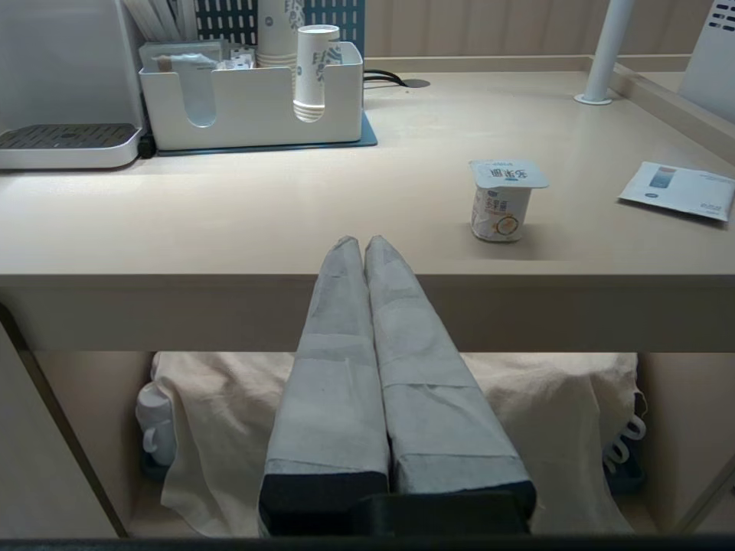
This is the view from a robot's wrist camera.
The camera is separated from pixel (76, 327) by 46.0 cm.
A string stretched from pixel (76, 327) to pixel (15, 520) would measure 42.3 cm.
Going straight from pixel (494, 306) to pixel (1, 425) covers 55.6 cm.
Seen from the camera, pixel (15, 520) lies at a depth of 66.0 cm.
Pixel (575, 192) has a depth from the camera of 57.8 cm.
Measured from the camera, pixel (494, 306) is 46.7 cm away.
